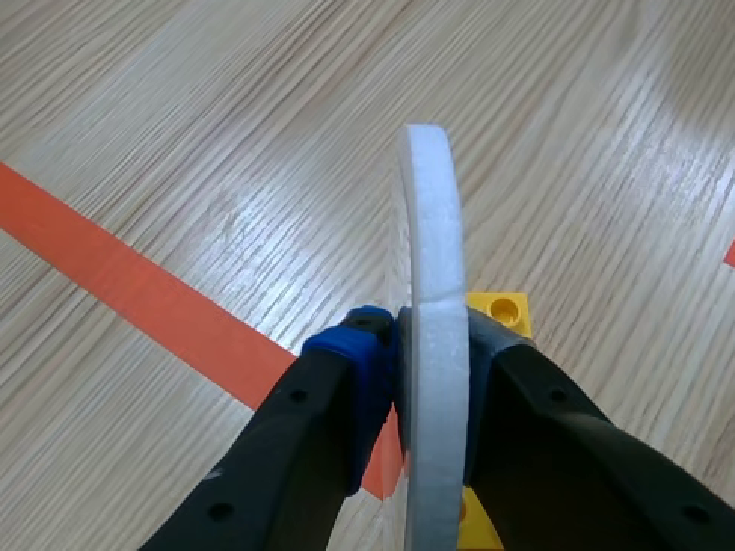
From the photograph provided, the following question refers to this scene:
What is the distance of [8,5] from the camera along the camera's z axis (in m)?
0.27

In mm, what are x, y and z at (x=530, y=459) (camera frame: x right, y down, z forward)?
(22, 25, 80)

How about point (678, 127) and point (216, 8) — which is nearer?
point (678, 127)

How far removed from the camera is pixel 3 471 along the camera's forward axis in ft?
0.54

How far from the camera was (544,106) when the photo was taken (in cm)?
21.9

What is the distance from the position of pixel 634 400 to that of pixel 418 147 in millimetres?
118

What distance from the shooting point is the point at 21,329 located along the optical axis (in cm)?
18.8

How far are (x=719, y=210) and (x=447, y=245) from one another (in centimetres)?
16.2

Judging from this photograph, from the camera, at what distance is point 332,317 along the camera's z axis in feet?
0.60

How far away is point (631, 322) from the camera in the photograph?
0.17 m

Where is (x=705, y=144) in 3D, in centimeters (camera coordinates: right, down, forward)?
(11.6, -4.5, 20.6)

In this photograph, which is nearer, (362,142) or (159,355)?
(159,355)

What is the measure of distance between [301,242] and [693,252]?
0.12m

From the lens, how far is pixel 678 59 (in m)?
0.23

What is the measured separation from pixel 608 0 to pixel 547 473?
9.04 inches

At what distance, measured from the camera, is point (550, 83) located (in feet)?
0.74

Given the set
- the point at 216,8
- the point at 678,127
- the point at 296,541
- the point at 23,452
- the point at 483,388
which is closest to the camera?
the point at 296,541

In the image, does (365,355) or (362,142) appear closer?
(365,355)

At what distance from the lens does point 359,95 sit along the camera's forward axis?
0.750 feet

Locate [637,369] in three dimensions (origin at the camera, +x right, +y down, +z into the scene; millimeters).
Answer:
(77, 27, 168)

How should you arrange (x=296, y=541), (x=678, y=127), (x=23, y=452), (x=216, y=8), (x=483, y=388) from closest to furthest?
(x=296, y=541)
(x=483, y=388)
(x=23, y=452)
(x=678, y=127)
(x=216, y=8)

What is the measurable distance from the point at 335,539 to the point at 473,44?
0.19 m

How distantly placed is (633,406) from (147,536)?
13.7cm
